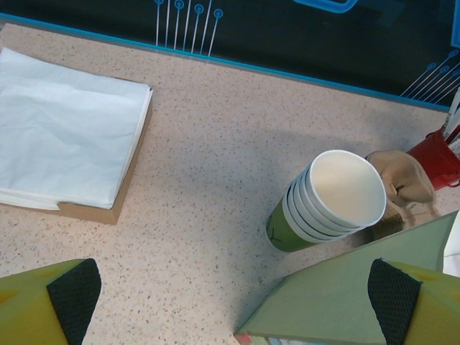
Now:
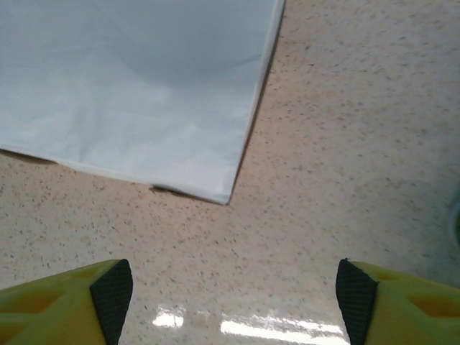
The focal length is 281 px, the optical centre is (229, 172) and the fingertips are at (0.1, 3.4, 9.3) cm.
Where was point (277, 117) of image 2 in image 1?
[150, 175]
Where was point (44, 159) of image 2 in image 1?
out of view
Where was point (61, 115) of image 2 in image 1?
[2, 161]
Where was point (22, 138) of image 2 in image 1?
out of view
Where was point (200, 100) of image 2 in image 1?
[97, 152]
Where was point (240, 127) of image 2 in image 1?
[120, 165]
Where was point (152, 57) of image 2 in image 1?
[70, 132]
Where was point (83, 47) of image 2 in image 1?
[26, 126]
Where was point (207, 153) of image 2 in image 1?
[99, 179]
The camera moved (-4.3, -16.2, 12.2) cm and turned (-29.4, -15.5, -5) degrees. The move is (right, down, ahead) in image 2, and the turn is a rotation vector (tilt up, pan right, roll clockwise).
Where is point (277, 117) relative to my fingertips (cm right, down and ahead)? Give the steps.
Same point in image 1: (150, 175)
Lens distortion: small
Without the rotation = (150, 175) rotated by (29.4, 15.5, 5) degrees = (231, 15)
Parallax in y = 15 − 117 = -102 px
Pixels from centre = 15 − 172 = -157 px
Depth = (focal length × move down − pixels from centre × move ahead) ÷ parallax = (281 × (-16.2) − (-157) × 12.2) ÷ (-102) = (-4552.2 − (-1915.4)) ÷ (-102) = -2636.8 ÷ (-102) = 25.9 cm
Right of the camera = (x − centre x) × depth ÷ focal length = (277 − 229) × 25.9 ÷ 281 = 4.4 cm
Down from the camera = (y − centre y) × depth ÷ focal length = (117 − 172) × 25.9 ÷ 281 = -5.1 cm
Offset = (right, down, depth) − fingertips = (4.4, -5.1, 25.9) − (0.1, 3.4, 9.3) = (4.3, -8.5, 16.6) cm
Is that point where the fingertips would close? no
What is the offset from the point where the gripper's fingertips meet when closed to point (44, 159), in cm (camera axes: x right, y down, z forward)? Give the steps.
Same point in image 1: out of view, so can't triangulate
Depth ≈ 21.2 cm
Right of the camera ≈ -14.2 cm
Down from the camera ≈ -0.9 cm
Offset = (right, down, depth) − fingertips = (-14.2, -0.9, 21.2) − (0.1, 3.4, 9.3) = (-14.3, -4.3, 11.9) cm
Is that point where the fingertips would close? no
